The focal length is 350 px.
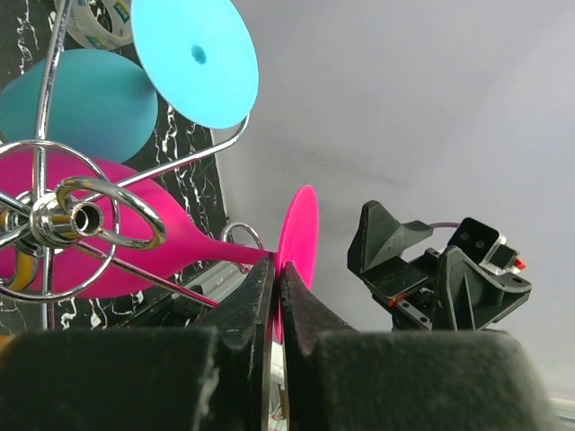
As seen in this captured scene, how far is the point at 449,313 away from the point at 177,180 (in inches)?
20.07

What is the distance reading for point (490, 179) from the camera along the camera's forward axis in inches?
22.18

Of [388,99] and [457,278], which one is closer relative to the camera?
[457,278]

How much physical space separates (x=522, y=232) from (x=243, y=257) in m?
0.576

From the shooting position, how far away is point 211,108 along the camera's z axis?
0.537ft

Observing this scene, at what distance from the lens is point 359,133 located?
63.8 cm

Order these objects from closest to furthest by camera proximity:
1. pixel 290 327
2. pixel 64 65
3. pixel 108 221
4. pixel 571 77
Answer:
pixel 290 327
pixel 108 221
pixel 64 65
pixel 571 77

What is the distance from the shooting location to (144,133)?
223 millimetres

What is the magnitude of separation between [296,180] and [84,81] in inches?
21.70

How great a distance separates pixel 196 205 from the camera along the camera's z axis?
0.682 m

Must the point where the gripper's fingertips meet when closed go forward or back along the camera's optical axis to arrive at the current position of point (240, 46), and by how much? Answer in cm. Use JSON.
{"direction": "forward", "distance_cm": 3.9}

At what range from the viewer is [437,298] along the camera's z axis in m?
0.254

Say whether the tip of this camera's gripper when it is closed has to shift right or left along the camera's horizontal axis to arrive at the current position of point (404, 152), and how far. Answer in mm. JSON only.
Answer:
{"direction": "right", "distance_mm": 218}

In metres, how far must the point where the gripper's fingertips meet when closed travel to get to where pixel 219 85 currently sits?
0.090

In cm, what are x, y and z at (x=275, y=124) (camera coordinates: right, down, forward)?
(-1.1, -18.7, 70.5)

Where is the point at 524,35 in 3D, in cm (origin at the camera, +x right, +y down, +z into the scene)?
(34.8, -26.1, 49.7)

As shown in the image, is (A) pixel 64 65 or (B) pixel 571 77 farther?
(B) pixel 571 77

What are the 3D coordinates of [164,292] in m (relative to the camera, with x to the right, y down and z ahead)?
(-0.201, 0.129, 0.607)

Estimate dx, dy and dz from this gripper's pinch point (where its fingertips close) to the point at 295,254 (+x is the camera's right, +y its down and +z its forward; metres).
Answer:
(0.008, -0.002, 0.011)

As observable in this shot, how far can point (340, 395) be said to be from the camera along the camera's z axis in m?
0.030

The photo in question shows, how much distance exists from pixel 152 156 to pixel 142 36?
0.470 m

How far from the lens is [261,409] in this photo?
0.069 meters

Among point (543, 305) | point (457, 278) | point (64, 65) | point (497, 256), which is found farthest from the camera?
point (543, 305)

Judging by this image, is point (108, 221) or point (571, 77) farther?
point (571, 77)

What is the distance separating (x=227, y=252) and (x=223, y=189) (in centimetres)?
61.7

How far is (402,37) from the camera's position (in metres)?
0.568

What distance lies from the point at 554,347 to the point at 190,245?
708 millimetres
